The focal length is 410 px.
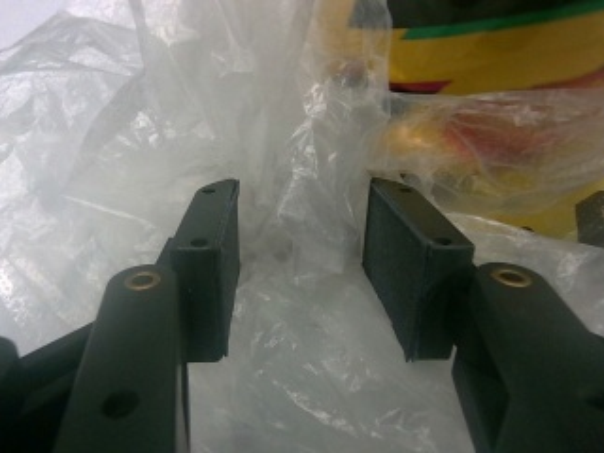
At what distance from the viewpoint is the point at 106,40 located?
0.452 feet

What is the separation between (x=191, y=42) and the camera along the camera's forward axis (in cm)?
13.1

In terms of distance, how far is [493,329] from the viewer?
0.062 metres

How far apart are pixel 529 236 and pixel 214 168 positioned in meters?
0.086

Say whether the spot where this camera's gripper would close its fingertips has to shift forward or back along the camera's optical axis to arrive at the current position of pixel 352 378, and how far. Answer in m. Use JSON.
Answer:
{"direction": "back", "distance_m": 0.022}

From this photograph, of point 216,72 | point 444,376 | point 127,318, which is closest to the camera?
point 127,318

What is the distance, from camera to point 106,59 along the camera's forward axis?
133mm

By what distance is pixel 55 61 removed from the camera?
137 millimetres

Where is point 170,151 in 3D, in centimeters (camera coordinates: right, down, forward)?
(-3.8, -2.2, 11.7)

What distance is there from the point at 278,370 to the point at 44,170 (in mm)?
85

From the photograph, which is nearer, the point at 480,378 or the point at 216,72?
the point at 480,378

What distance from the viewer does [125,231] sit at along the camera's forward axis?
0.104 metres

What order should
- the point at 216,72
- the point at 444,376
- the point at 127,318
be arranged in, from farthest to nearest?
the point at 216,72 > the point at 444,376 > the point at 127,318

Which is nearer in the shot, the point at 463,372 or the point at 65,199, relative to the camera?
the point at 463,372

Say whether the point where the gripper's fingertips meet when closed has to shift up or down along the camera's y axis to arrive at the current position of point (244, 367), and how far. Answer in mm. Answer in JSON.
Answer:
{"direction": "down", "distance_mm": 29}

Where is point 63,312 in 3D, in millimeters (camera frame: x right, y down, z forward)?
(-59, 21, 97)

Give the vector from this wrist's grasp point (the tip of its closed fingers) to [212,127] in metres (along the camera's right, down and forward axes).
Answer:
(-0.030, -0.031, 0.008)

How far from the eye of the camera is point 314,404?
9.1 cm

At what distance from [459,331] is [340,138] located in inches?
2.26

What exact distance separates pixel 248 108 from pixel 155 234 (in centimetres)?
4.5

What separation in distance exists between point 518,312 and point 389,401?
1.61 inches

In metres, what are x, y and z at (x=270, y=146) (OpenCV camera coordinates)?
(-0.009, -0.022, 0.112)

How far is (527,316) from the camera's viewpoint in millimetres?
63

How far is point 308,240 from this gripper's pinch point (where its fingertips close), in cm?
0.8

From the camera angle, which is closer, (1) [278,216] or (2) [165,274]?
(2) [165,274]

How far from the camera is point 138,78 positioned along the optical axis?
0.129 metres

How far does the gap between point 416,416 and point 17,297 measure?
102mm
